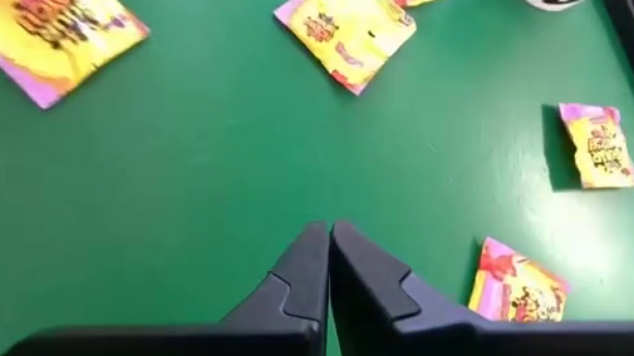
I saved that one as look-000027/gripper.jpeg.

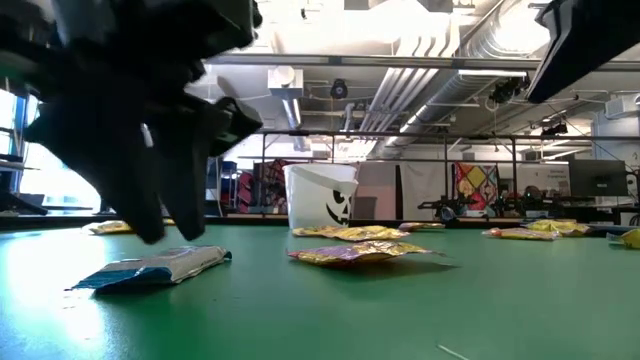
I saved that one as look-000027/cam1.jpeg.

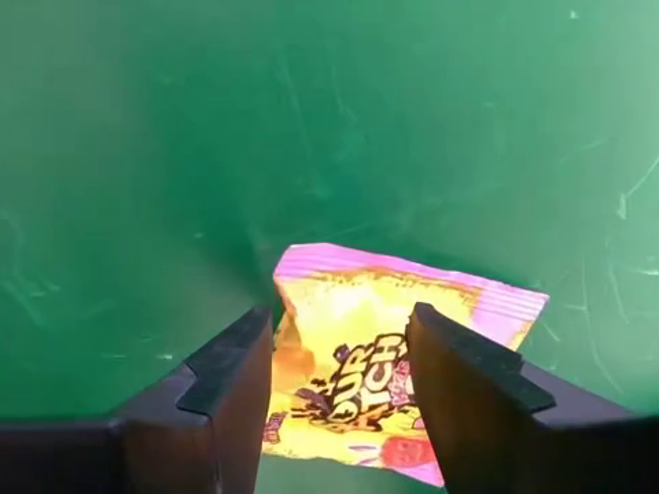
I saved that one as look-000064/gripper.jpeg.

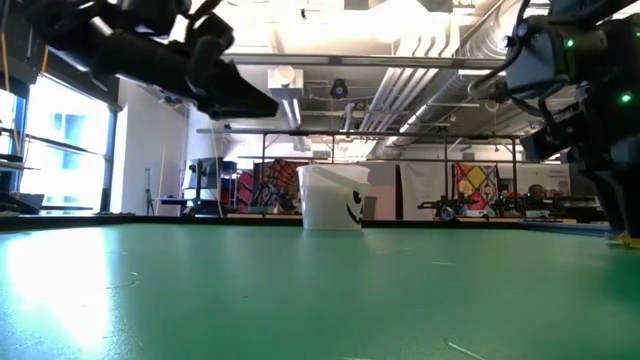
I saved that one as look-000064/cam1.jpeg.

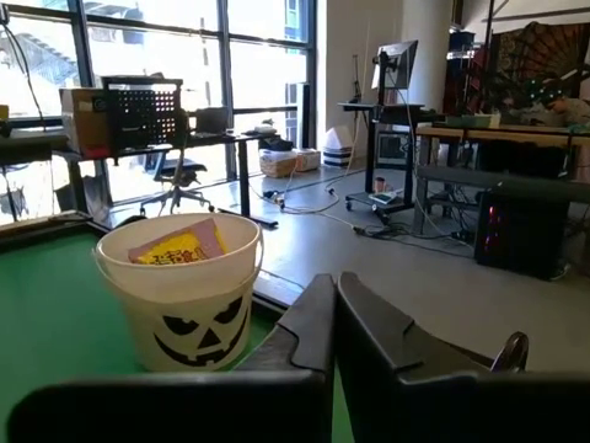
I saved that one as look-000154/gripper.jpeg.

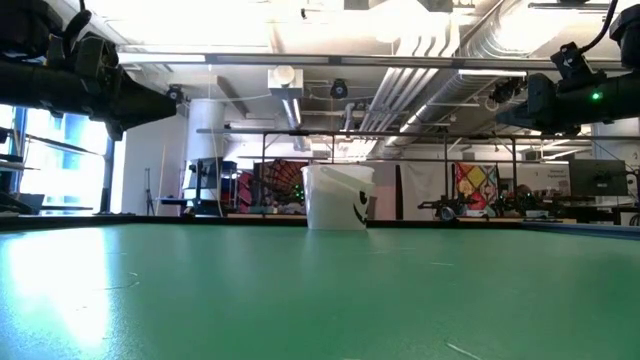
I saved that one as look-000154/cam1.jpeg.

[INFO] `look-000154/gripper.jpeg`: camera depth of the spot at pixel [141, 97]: 237 centimetres
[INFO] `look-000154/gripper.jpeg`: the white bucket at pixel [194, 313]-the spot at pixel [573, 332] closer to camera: The white bucket at pixel [194, 313]
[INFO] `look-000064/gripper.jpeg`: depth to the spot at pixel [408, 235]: 12 centimetres
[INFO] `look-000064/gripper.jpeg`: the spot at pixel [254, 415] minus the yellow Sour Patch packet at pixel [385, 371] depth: -5 centimetres
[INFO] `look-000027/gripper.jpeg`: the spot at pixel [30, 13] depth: 21 centimetres
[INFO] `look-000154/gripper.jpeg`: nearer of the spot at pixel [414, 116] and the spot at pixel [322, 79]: The spot at pixel [414, 116]
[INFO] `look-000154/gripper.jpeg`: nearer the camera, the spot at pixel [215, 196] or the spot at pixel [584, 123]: The spot at pixel [584, 123]
